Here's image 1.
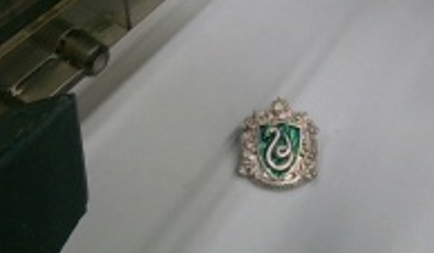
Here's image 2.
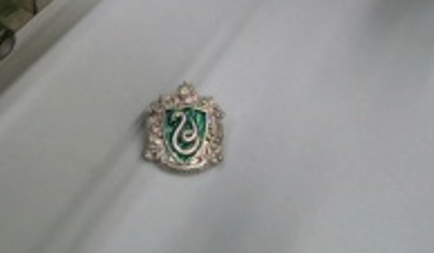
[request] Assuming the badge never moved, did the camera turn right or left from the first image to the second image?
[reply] Right
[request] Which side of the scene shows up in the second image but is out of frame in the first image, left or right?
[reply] Right
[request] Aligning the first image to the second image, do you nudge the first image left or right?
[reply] Left
